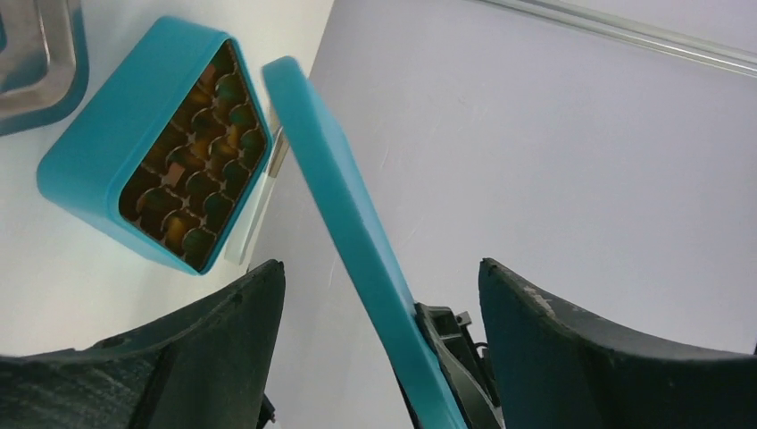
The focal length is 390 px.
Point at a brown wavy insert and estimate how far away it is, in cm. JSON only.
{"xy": [187, 182], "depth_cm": 35.8}
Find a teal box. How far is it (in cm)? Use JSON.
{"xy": [151, 169], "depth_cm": 30.4}
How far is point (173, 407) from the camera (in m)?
0.069
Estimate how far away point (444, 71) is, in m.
0.759
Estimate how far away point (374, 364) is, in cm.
76.0
